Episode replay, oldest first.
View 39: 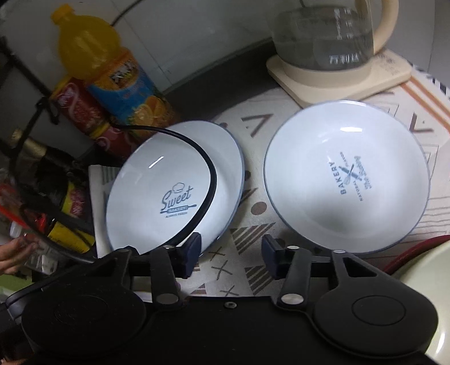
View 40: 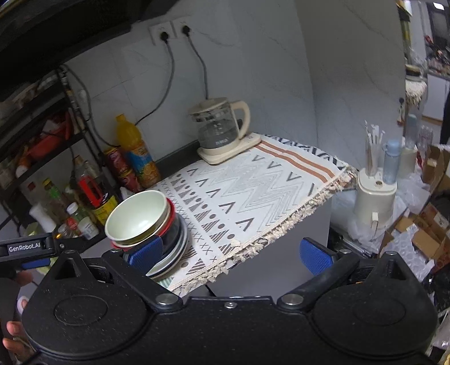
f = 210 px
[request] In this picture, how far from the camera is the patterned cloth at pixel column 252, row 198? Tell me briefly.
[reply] About 550 millimeters from the camera.
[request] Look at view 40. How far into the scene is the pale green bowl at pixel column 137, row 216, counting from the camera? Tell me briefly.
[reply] Approximately 471 millimeters.
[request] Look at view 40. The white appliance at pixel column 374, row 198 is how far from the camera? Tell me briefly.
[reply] 756 millimeters.
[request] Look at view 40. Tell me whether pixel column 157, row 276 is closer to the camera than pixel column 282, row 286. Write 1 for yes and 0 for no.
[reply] 1
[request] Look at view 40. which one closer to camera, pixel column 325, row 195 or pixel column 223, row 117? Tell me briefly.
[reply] It looks like pixel column 325, row 195 is nearer.
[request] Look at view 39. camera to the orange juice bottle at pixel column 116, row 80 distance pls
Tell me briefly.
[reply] I'd say 224 millimeters.
